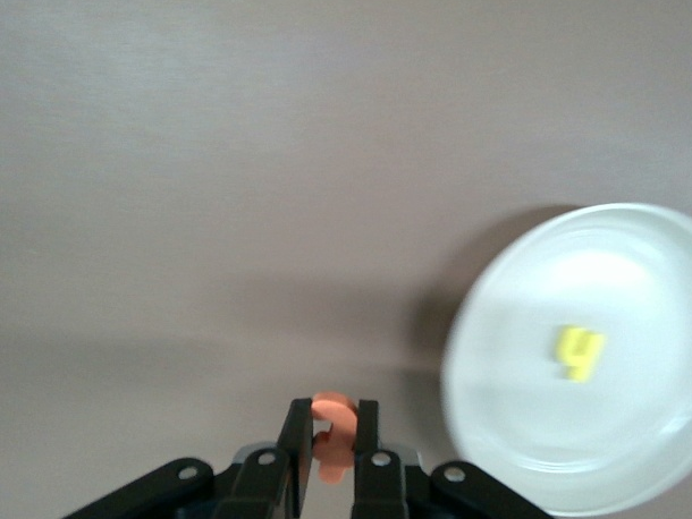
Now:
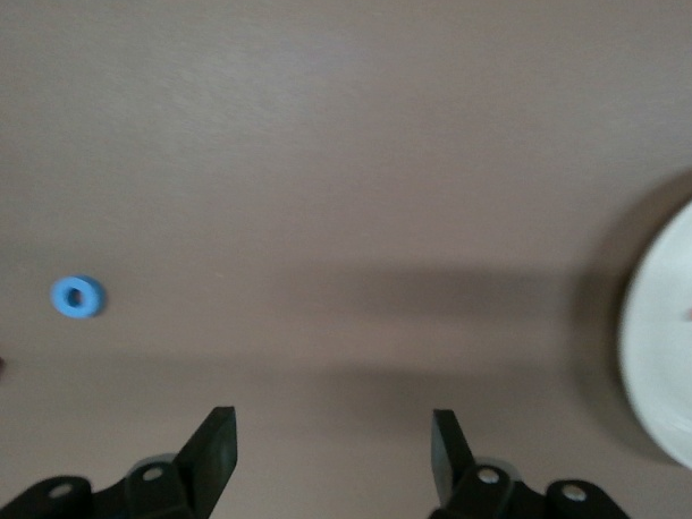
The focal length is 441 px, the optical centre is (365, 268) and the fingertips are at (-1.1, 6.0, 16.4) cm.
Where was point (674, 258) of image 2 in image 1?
[505, 292]
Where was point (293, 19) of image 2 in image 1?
out of view
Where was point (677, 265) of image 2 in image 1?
[508, 299]
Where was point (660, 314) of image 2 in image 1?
[491, 343]
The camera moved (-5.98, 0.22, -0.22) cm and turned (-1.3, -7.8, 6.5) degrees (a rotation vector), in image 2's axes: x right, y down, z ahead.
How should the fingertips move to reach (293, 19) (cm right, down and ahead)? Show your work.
Same point in image 1: out of view, so can't triangulate
Estimated depth: about 23.5 cm
Right of the camera = (x - centre x) * depth / focal length = (293 - 365) * 23.5 / 441 = -3.8 cm
Down from the camera = (y - centre y) * depth / focal length = (19 - 268) * 23.5 / 441 = -13.3 cm
Offset = (right, down, depth) - fingertips = (-3.8, -13.3, 23.5) - (-1.1, 6.0, 16.4) = (-2.7, -19.3, 7.1) cm
Would closing now pinch that exact spot? no
